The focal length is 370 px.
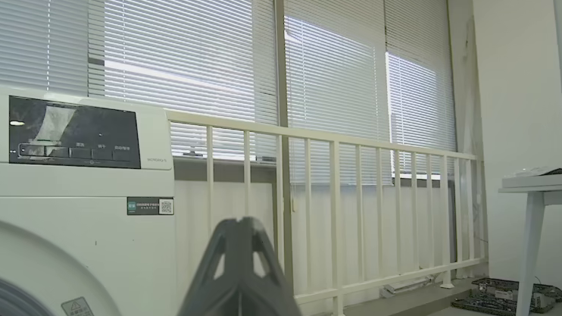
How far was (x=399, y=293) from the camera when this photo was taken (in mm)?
2173

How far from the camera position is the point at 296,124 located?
1932 mm

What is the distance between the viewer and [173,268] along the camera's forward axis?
1.617 feet

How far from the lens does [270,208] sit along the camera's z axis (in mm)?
1651

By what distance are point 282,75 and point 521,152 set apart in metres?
1.909

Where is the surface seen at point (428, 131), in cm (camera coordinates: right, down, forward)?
(103.4, -18.1, 272.6)

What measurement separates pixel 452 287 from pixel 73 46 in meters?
2.442

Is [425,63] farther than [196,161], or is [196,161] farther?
[425,63]

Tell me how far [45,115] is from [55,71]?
102.2 cm

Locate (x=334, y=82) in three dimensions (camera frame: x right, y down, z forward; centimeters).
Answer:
(30.0, -41.9, 215.4)

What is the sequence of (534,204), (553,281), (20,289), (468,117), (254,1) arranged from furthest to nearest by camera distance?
(468,117), (553,281), (254,1), (534,204), (20,289)

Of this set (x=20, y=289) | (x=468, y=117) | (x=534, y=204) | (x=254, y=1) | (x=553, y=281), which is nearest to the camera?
(x=20, y=289)

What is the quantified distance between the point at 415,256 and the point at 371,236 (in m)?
0.438

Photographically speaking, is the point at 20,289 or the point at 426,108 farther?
the point at 426,108

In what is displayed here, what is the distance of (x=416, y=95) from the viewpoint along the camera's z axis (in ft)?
8.830

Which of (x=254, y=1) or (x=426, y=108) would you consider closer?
(x=254, y=1)

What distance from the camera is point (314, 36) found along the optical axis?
2.095 meters

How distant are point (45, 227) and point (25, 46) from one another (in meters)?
1.132

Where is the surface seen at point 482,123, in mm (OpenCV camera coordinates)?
(1522, -253, 2946)

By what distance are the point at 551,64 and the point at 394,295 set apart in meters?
1.896

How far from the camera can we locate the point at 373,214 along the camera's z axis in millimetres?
2062

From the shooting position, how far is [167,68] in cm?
153.8

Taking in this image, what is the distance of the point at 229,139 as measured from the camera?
5.084 feet
